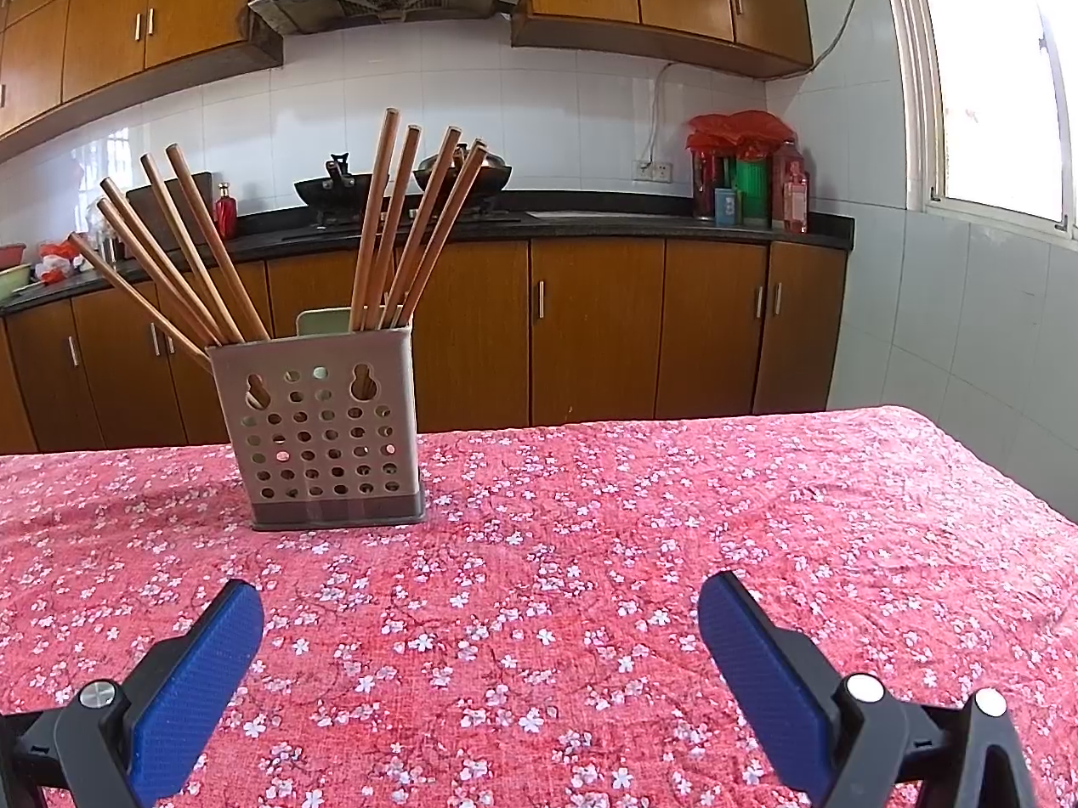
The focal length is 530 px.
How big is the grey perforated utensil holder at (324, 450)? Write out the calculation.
Physical size ≈ 15.4 cm
Opposite edges: (307, 312), (324, 527)
Size in the image = √((324 - 307)² + (527 - 312)²) = 216 px
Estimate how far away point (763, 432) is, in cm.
49.1
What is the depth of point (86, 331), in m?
1.365
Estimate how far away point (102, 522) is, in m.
0.353
